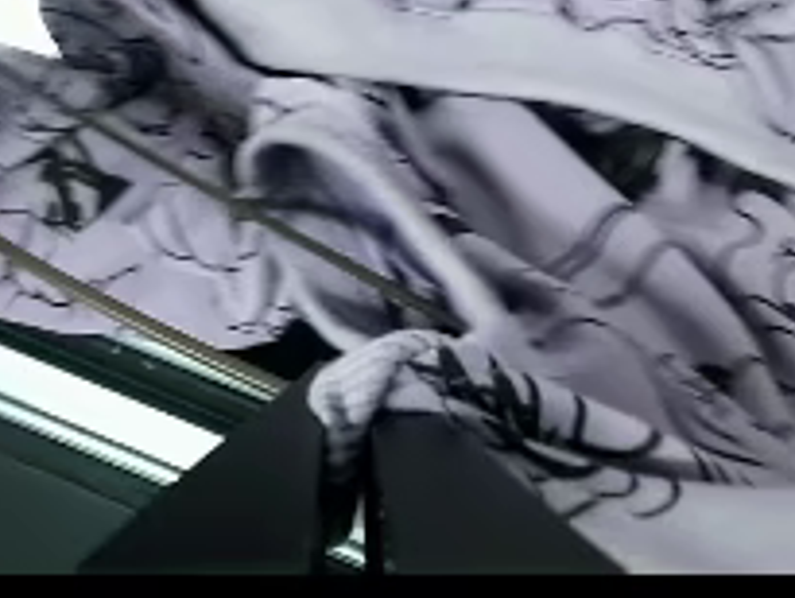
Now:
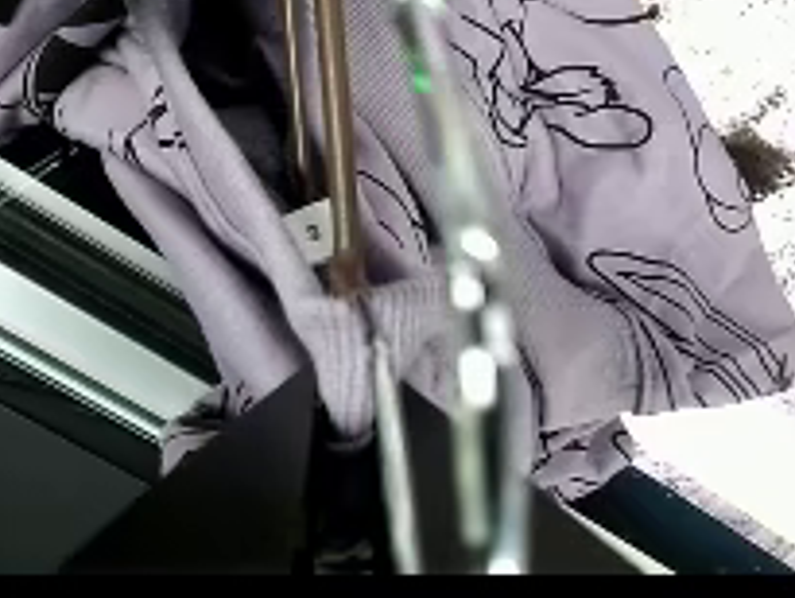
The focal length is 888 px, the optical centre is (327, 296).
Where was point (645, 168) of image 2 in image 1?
out of view
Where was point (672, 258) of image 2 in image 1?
out of view
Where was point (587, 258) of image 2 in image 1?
out of view
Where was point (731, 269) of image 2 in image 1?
out of view
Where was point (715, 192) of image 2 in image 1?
out of view
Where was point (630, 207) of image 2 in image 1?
out of view
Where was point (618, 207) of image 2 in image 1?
out of view
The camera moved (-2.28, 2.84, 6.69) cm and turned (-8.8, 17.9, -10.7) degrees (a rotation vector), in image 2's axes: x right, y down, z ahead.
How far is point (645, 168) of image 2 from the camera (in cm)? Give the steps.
Same point in image 1: out of view, so can't triangulate
Depth by eye: about 38.3 cm
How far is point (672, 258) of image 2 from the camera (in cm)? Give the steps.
Same point in image 1: out of view, so can't triangulate
Depth by eye: about 39.0 cm
